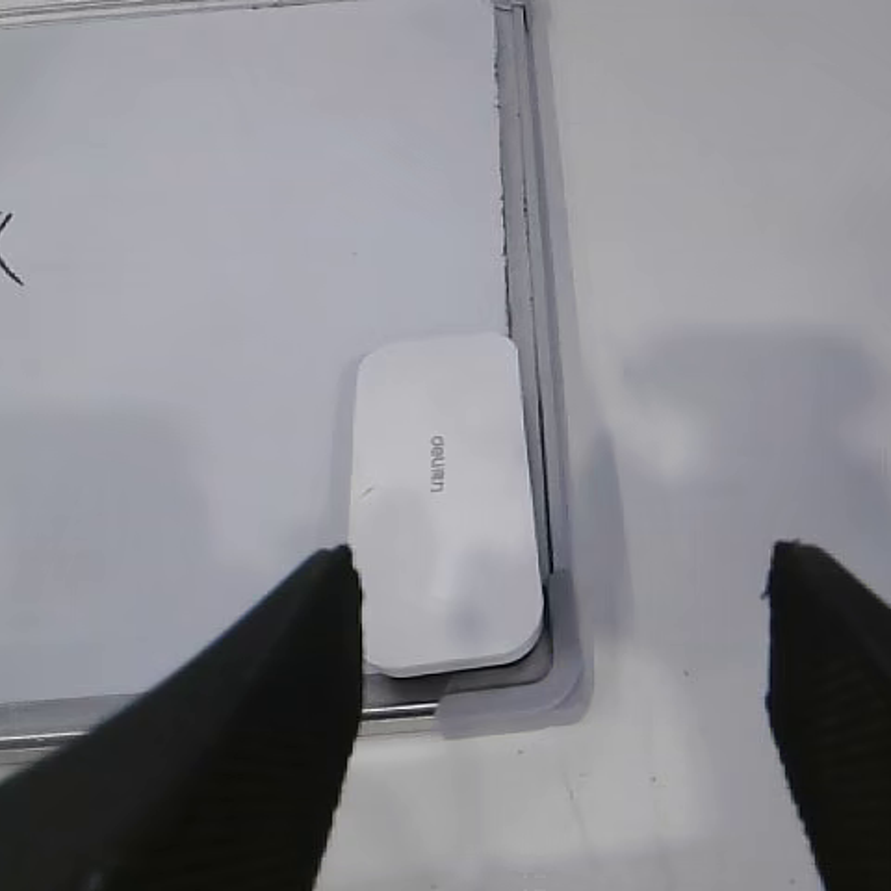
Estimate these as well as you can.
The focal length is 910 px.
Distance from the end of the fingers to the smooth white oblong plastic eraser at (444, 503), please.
18.7 cm

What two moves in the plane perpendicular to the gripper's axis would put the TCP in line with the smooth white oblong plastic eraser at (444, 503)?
left 3.6 cm, down 8.0 cm

